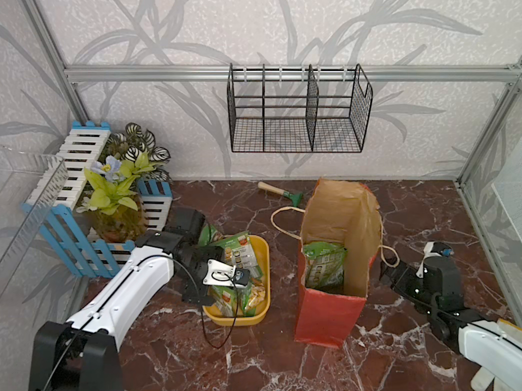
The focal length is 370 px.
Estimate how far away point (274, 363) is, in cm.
85.4
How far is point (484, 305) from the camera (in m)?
0.948
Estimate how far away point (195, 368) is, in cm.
85.1
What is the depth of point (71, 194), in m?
0.824
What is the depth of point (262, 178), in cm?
126.5
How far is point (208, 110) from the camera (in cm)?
107.5
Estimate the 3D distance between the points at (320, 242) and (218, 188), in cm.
39.4
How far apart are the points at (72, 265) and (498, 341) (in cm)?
96.5
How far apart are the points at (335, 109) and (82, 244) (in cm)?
77.1
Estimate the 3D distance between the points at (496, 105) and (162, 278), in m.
1.031
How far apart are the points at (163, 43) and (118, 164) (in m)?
0.327
